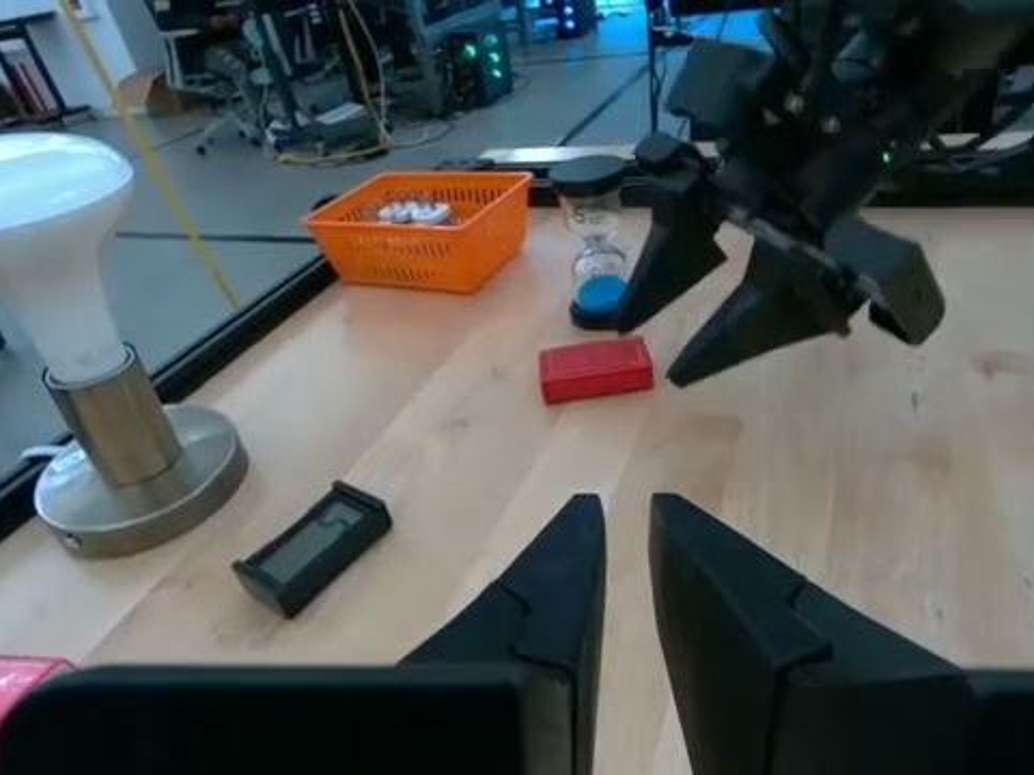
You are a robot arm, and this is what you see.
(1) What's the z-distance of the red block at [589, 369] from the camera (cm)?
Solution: 38 cm
